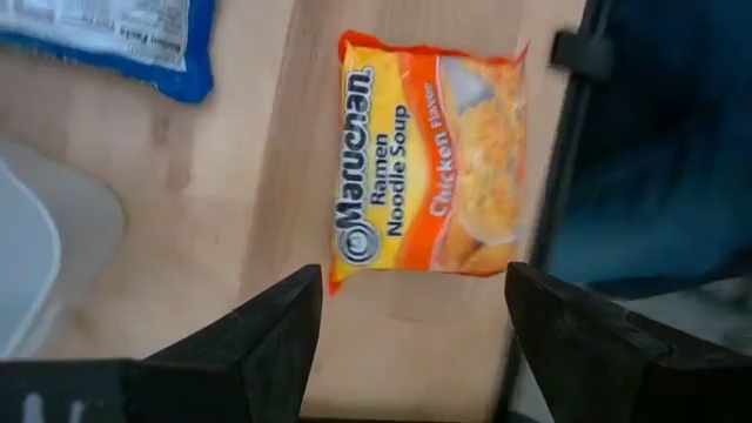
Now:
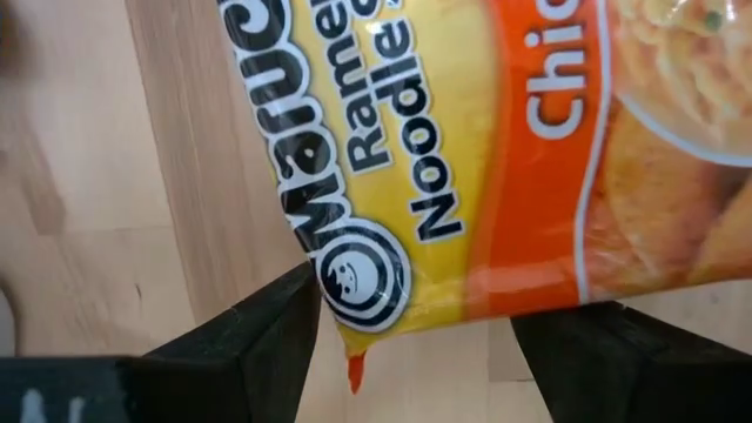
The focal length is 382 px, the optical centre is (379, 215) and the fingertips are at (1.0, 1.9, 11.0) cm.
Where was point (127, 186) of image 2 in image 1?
[235, 176]
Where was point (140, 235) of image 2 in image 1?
[231, 204]
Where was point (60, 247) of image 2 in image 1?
[175, 200]
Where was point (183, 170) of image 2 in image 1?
[272, 174]
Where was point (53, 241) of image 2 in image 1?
[172, 195]
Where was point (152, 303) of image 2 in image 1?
[221, 247]
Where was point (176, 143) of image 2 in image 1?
[274, 160]
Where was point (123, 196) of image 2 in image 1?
[230, 181]
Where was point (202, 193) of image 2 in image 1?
[278, 188]
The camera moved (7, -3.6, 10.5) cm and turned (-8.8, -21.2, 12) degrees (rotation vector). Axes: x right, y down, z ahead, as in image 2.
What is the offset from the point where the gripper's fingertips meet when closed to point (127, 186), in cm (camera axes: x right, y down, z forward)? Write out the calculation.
In image 1: (235, 176)
Lens distortion: small
With the camera's turn undone = (235, 176) rotated by (8.8, 21.2, -12) degrees = (370, 135)
Shift in x = 370 - 127 = 243 px
Pixels from centre = 370 - 379 = -9 px
Depth = (focal length * move right - pixels from centre * move ahead) / shift = (382 * 7 - (-9) * 10.5) / 243 = (2674 - (-94.5)) / 243 = 2768.5 / 243 = 11.4 cm
Right of the camera = (x - centre x) * depth / focal length = (127 - 379) * 11.4 / 382 = -7.5 cm
Down from the camera = (y - centre y) * depth / focal length = (186 - 215) * 11.4 / 382 = -0.9 cm
Offset = (right, down, depth) - fingertips = (-7.5, -0.9, 11.4) - (1.0, 1.9, 11.0) = (-8.5, -2.8, 0.4) cm
Between the fingers? no
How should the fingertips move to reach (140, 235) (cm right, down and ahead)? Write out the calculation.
In image 1: (231, 204)
Lens distortion: small
With the camera's turn undone = (231, 204) rotated by (8.8, 21.2, -12) degrees = (373, 162)
Shift in x = 373 - 140 = 233 px
Pixels from centre = 373 - 379 = -6 px
Depth = (focal length * move right - pixels from centre * move ahead) / shift = (382 * 7 - (-6) * 10.5) / 233 = (2674 - (-63)) / 233 = 2737 / 233 = 11.7 cm
Right of the camera = (x - centre x) * depth / focal length = (140 - 379) * 11.7 / 382 = -7.3 cm
Down from the camera = (y - centre y) * depth / focal length = (235 - 215) * 11.7 / 382 = 0.6 cm
Offset = (right, down, depth) - fingertips = (-7.3, 0.6, 11.7) - (1.0, 1.9, 11.0) = (-8.3, -1.3, 0.7) cm
Between the fingers? no
